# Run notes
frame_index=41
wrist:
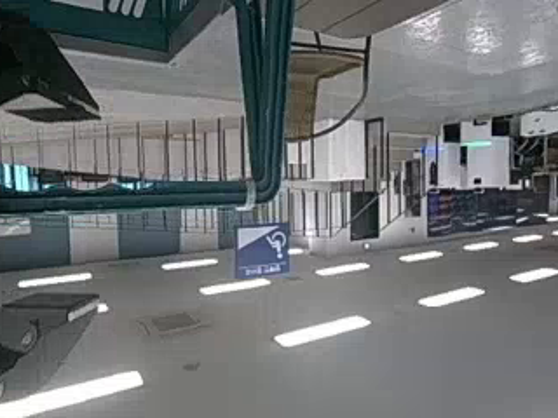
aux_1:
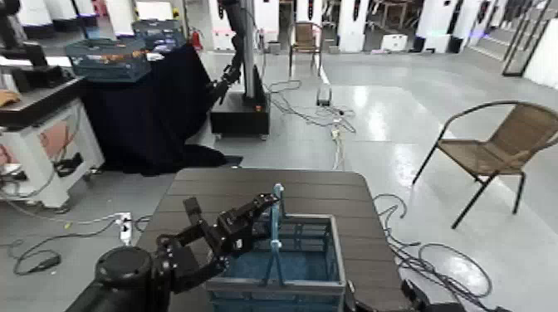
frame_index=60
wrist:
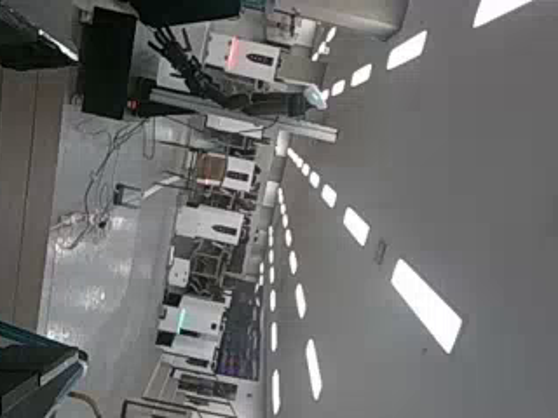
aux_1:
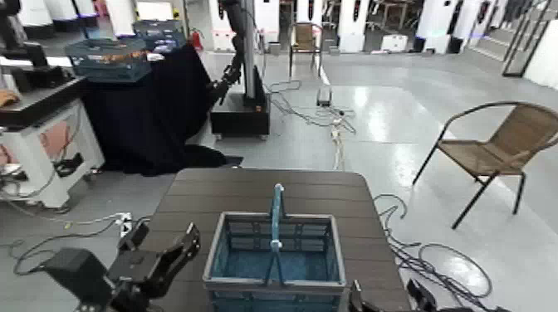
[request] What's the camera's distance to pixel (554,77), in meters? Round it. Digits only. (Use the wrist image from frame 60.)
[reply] 2.3
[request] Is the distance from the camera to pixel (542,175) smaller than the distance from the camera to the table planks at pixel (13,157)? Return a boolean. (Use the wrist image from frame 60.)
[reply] false
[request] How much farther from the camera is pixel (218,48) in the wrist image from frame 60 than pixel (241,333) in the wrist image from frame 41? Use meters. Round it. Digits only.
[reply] 1.3
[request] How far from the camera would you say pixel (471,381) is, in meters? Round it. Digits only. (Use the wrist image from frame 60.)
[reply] 2.4
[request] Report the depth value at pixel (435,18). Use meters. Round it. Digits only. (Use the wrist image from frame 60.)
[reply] 4.1
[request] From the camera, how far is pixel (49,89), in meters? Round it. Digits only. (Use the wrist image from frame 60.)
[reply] 0.6
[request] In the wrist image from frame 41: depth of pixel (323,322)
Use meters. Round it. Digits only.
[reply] 4.5
